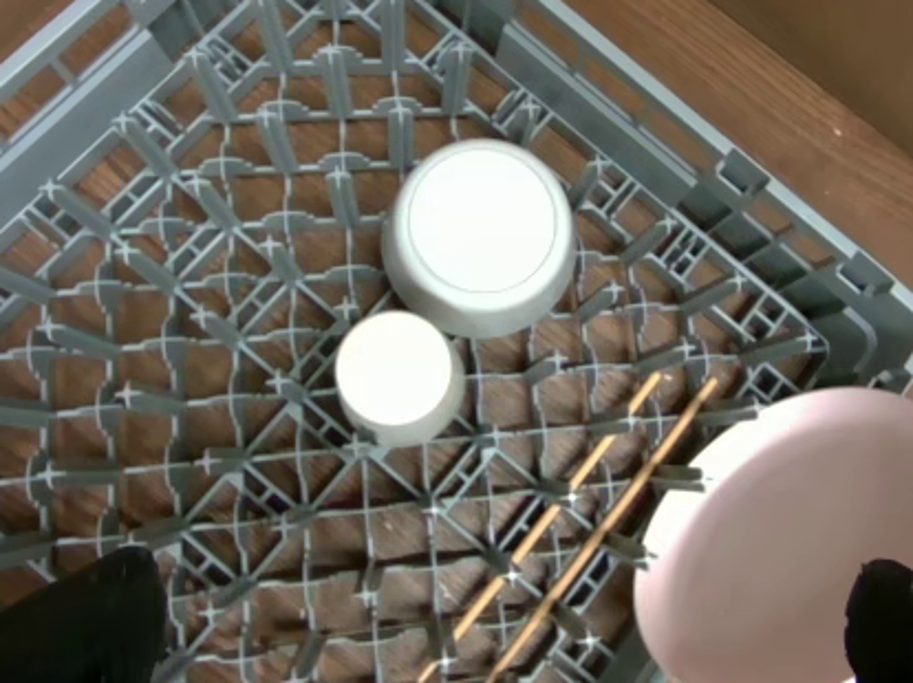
In the gripper's forward direction, the gap from the tips to the thin wooden chopstick at (651,380) measures 34.3 centimeters.
With respect to the fingers, the thin wooden chopstick at (651,380) is located on the right.
